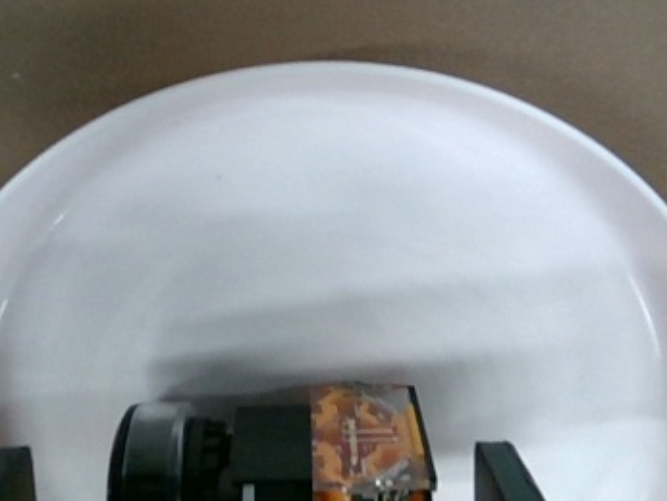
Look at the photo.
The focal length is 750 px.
Aligning with the white plate seen at x=338, y=203. Lateral correction? Vertical correction? Answer in metres. Format: JSON Use signs: + is left and down.
=> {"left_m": -0.018, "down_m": -0.056}
Is the orange switch seen at x=293, y=498 less than 0.0082 metres away from the gripper tips or not? Format: JSON
=> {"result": false}
Could you estimate how far the white plate seen at x=338, y=203 is from the camera? Answer in metres. Format: JSON
=> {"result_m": 0.160}
